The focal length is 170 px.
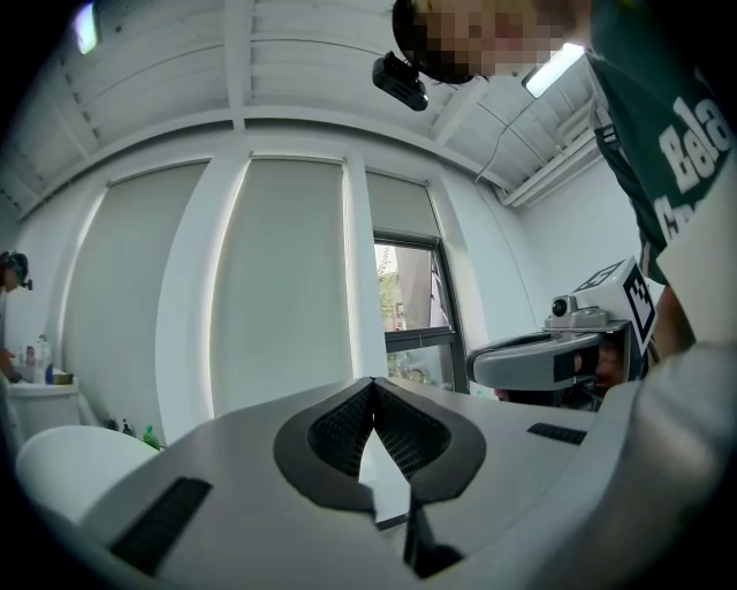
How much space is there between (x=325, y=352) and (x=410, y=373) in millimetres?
648

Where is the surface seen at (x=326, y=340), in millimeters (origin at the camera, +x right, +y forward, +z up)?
(-221, 853, -226)

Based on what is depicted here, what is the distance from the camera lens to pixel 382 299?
3.893ft

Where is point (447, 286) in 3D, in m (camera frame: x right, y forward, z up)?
(0.602, 1.283, 0.076)

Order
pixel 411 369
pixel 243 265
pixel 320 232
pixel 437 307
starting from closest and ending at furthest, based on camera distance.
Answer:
pixel 243 265 < pixel 320 232 < pixel 411 369 < pixel 437 307

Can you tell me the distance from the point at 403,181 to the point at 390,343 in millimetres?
1341

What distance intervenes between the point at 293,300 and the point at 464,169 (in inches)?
79.39

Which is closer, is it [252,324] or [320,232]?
[252,324]

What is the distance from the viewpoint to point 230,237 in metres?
0.798

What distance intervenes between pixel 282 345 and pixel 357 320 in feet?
1.269

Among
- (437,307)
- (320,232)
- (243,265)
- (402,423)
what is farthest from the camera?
(437,307)

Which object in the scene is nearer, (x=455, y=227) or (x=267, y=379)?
(x=267, y=379)

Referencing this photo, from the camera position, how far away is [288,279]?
861mm

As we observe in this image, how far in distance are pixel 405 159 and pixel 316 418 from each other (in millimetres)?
1649

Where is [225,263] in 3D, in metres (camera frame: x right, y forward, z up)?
(-0.772, 0.763, 0.175)

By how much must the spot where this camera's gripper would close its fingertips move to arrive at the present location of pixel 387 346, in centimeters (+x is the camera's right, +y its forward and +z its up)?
(9.6, 88.6, -24.3)

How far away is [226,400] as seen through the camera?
0.615 metres

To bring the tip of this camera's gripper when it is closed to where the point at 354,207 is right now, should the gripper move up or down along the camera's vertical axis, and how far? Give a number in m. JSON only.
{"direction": "up", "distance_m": 0.537}

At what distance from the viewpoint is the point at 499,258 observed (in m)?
1.237

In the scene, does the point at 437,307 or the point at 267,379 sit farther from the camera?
the point at 437,307

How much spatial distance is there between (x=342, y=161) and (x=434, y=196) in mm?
831

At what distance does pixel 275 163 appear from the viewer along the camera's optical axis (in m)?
0.992

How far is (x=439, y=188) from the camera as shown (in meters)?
1.298

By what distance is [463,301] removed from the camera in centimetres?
117.5

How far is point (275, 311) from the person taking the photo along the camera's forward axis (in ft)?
2.637

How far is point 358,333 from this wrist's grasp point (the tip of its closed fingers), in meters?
0.709

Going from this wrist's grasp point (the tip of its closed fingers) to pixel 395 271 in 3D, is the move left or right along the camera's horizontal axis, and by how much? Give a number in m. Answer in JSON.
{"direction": "right", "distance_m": 0.182}
